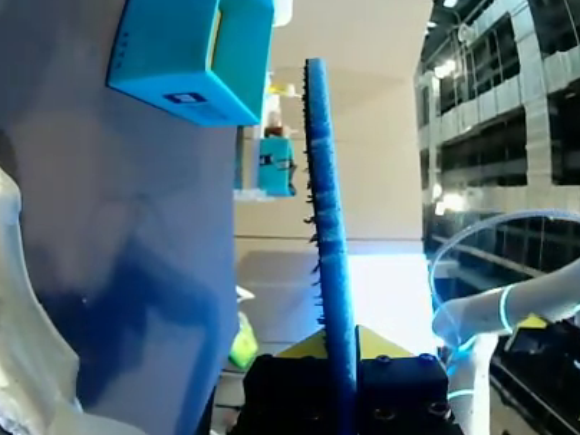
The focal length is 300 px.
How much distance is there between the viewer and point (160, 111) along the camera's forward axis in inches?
17.82

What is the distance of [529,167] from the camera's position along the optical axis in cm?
368.0

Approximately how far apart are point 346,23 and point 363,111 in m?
0.774

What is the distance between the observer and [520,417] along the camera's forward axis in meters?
3.378

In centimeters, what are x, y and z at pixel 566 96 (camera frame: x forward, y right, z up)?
(287.0, 405.8, 186.2)

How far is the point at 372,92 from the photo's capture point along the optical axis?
2.414 meters

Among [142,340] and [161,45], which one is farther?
[142,340]

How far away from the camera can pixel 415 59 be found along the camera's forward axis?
225.5 cm

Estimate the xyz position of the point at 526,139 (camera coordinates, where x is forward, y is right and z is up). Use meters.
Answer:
(3.788, 3.846, 1.304)

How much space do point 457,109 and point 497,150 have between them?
1357 mm

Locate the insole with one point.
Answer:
(328,274)

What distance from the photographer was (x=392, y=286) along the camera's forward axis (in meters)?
1.927

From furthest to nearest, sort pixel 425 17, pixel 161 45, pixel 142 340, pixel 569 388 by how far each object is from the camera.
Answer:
pixel 569 388 > pixel 425 17 > pixel 142 340 > pixel 161 45

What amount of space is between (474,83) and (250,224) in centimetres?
539.9

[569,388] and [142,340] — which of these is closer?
[142,340]

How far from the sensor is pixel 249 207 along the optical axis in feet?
7.743

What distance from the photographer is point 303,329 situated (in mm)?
2189

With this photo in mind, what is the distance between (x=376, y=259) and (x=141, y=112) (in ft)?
6.198
